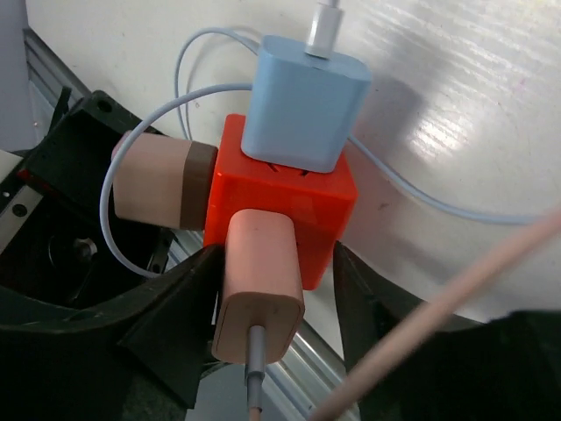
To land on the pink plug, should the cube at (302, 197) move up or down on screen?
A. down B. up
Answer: A
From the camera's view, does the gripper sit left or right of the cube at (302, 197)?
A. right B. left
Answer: B
